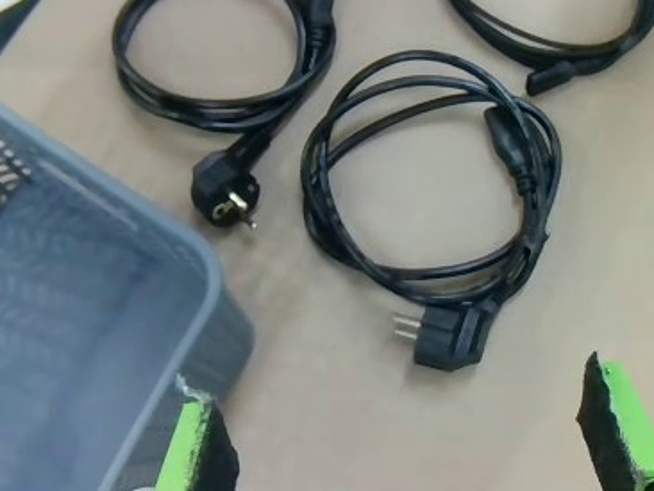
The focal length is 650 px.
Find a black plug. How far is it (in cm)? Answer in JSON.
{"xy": [449, 334], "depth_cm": 34.0}
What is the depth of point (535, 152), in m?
0.39
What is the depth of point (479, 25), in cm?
42.4
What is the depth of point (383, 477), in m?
0.34
